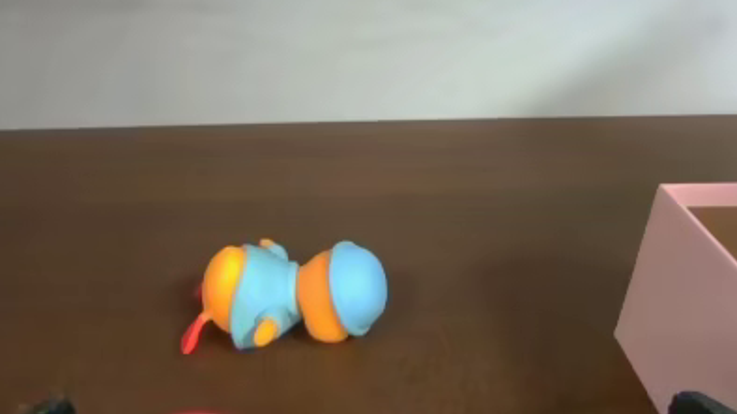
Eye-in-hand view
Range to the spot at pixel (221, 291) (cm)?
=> 33.5 centimeters.
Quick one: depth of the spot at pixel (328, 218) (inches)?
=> 18.4 inches.
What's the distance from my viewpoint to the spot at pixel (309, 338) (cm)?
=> 35.5 centimeters.
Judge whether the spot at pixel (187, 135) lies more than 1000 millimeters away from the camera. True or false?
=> False.
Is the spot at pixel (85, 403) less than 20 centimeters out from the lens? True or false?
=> False.
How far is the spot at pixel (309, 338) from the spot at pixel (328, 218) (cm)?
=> 13.2 centimeters.
